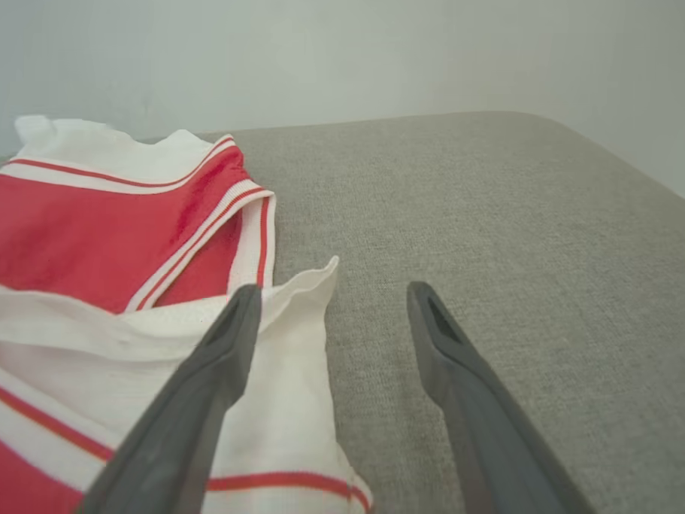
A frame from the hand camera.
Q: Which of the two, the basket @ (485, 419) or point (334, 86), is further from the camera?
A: I'd need a view that shows the basket, and this one doesn't.
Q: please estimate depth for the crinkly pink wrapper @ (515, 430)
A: I can't answer that: there isn't a crinkly pink wrapper in the photo.
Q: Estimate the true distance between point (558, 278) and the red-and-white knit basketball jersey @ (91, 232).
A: It comes to 9.8 inches.
